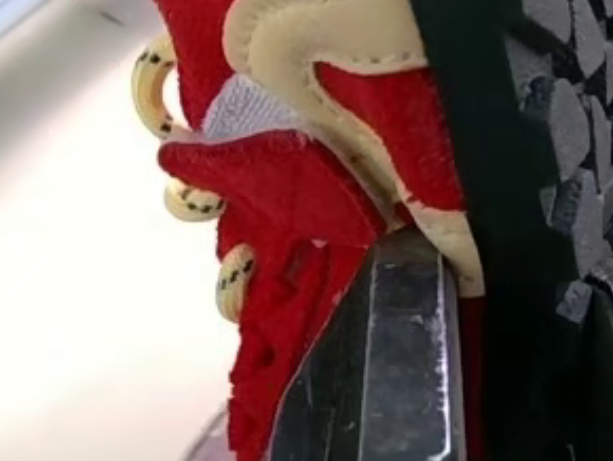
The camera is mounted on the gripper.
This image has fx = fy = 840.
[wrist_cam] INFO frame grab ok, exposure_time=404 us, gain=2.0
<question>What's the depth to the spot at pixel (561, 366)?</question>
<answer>Around 0.080 m.</answer>
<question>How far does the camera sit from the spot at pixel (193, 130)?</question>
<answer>Around 0.115 m.</answer>
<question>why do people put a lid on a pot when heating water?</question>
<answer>The lid traps heat and steam, so the water boils sooner.</answer>
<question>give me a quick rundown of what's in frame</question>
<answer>A red shoe with cream trim and cream laces flecked with black is seen close up, with its chunky, lugged sole along the right side. A dark, shiny gripper finger comes up from the bottom and presses against or into the shoe. The background on the left is bright and blurry.</answer>
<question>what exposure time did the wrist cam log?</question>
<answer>It logged an exposure time of 404 us.</answer>
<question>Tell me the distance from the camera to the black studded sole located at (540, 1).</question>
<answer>Around 0.067 m.</answer>
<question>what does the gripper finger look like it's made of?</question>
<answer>It looks like shiny metal, though it could be a glossy hard plastic.</answer>
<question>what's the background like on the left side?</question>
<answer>It's a plain, pale, out-of-focus surface that's washed out to white in places.</answer>
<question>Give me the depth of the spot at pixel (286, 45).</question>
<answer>Around 0.079 m.</answer>
